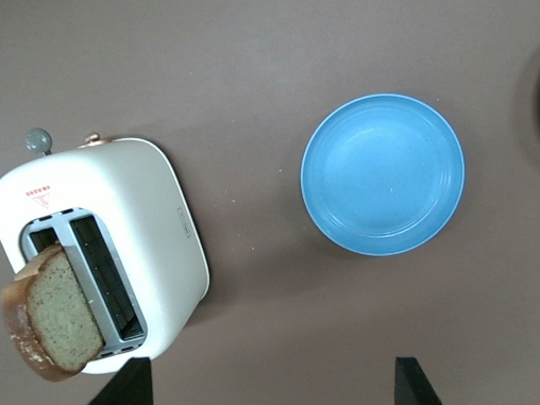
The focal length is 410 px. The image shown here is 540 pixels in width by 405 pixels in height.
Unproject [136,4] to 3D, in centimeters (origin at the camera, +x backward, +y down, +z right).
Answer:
(-49.8, -23.2, -15.6)

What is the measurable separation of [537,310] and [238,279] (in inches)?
16.24

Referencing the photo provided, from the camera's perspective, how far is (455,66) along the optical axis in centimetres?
47.8

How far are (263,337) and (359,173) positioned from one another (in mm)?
266

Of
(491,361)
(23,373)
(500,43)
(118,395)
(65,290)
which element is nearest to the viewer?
(118,395)

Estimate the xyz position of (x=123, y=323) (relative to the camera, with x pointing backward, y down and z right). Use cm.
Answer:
(-43.6, 12.6, -15.1)

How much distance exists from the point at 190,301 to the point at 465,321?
0.37 metres

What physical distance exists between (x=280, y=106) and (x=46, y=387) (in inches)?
21.22

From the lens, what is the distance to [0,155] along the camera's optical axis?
1.825 feet

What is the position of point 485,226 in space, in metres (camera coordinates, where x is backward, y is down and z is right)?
(-0.516, 0.032, 0.281)

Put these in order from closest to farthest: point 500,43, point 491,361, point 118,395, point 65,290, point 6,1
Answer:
point 118,395, point 65,290, point 500,43, point 6,1, point 491,361

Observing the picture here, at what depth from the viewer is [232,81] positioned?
0.51 meters

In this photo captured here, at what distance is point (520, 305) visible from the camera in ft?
1.75

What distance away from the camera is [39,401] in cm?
63.9

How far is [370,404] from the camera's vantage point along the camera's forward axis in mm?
588

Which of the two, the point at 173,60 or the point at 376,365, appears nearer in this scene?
the point at 173,60

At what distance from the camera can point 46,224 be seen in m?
0.40

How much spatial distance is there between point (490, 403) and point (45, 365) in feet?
1.89

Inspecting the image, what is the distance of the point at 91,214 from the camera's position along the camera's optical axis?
392mm

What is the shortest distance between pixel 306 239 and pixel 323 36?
252 mm

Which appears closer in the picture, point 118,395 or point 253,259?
point 118,395

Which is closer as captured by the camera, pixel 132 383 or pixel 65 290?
pixel 132 383

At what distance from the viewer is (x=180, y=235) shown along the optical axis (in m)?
0.48
